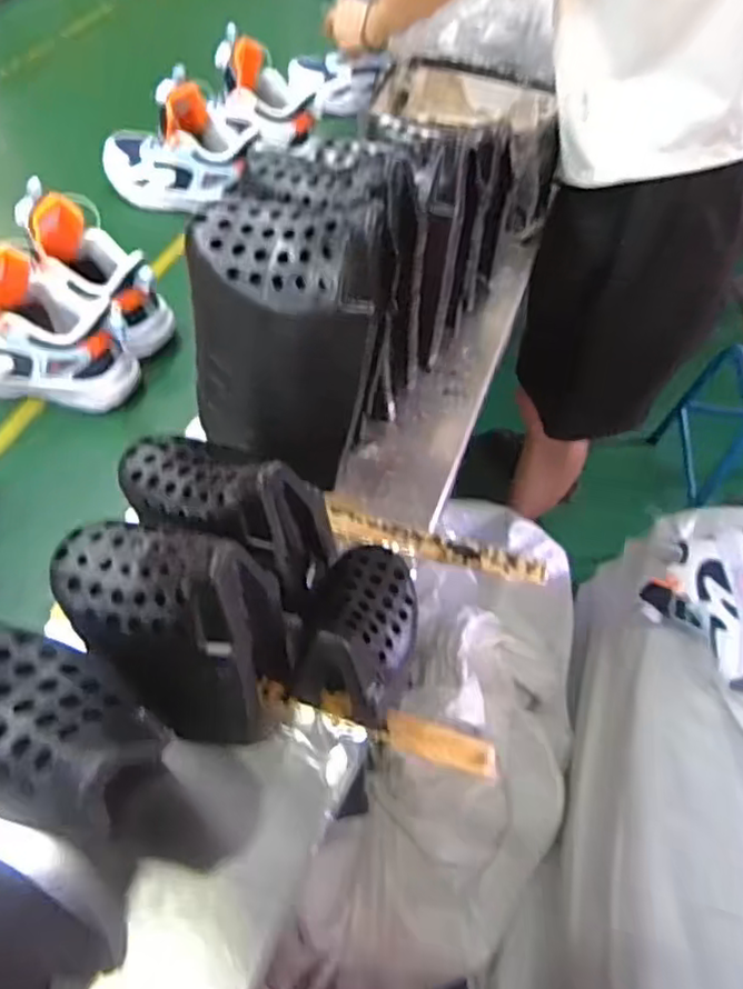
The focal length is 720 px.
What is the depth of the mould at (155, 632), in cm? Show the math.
Endpoints: (62, 538), (261, 735)
Actual size ≈ 16.9 cm
Apparent size = √((261 - 62)² + (735 - 538)²) = 280 px
Distance from the camera = focal length × actual size / apparent size = 720 × 16.9 / 280 = 43.5 cm
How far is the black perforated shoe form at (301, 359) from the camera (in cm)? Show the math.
Endpoints: (317, 204), (319, 488)
Actual size ≈ 20.5 cm
Apparent size = √((319 - 317)² + (488 - 204)²) = 284 px
Distance from the camera = focal length × actual size / apparent size = 720 × 20.5 / 284 = 52.0 cm
